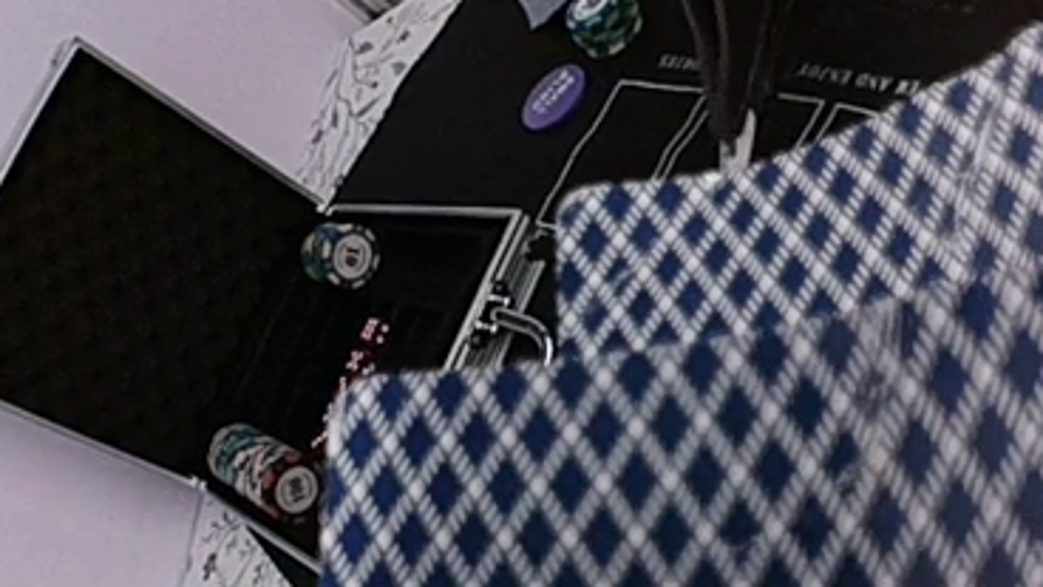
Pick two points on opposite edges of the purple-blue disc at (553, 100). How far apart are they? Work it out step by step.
Real size ≈ 4.7 cm
Opposite edges: (527, 127), (583, 71)
Apparent size = √((583 - 527)² + (127 - 71)²) = 79 px
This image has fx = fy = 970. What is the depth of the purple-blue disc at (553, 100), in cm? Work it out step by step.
Depth = focal length · real size / apparent size = 970 · 4.7 / 79 = 57.7 cm
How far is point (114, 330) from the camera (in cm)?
50.8
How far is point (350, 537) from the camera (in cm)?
6.2
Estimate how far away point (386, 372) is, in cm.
51.6
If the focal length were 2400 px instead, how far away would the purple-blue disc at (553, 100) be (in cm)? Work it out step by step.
Depth = focal length · real size / apparent size = 2400 · 4.7 / 79 = 142.8 cm
